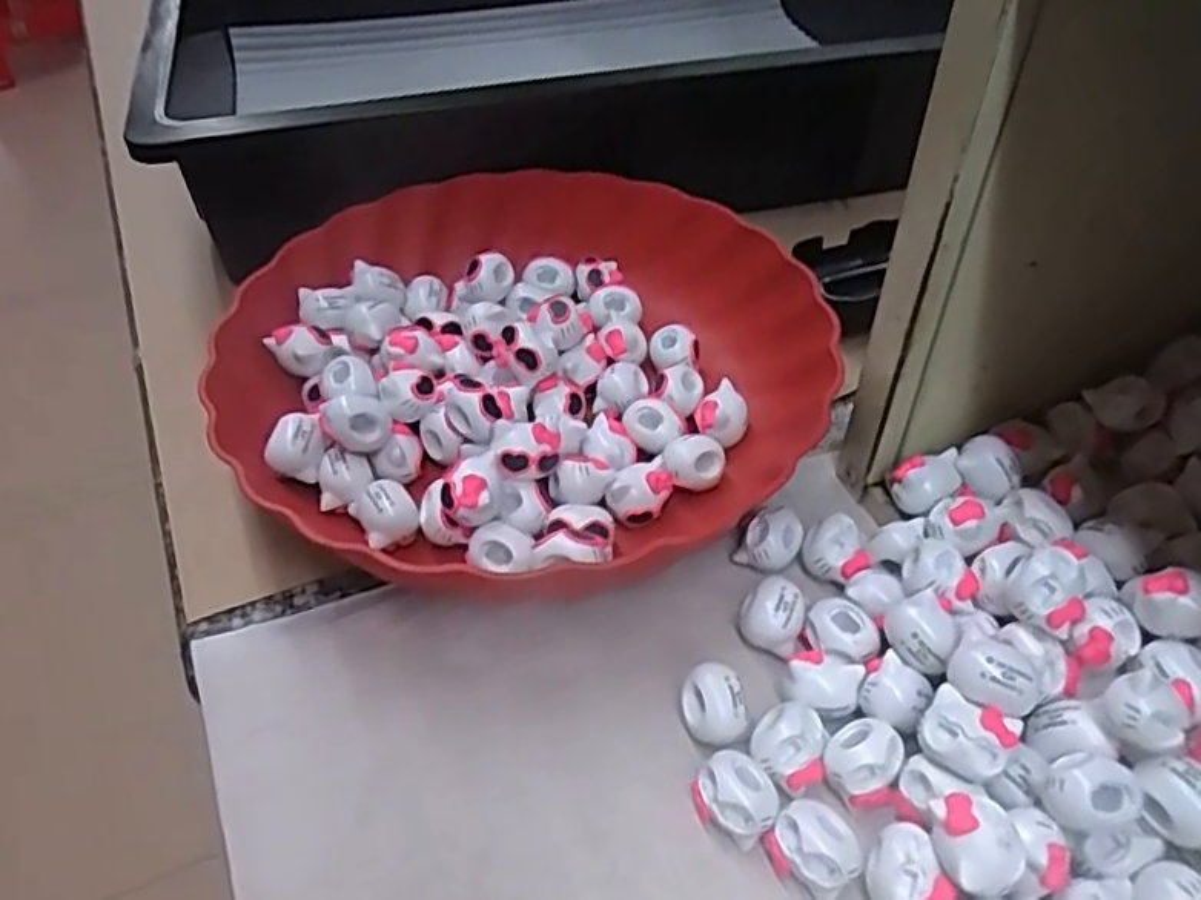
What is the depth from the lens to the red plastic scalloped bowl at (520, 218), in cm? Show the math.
Edge pixels: (197, 382), (842, 382)
Real size across the view ≈ 27.4 cm
Size in pixels = 842 - 197 = 645 px
Focal length ≈ 910 px
Distance = focal length × real size / size in pixels = 910 × 27.4 / 645 = 38.7 cm
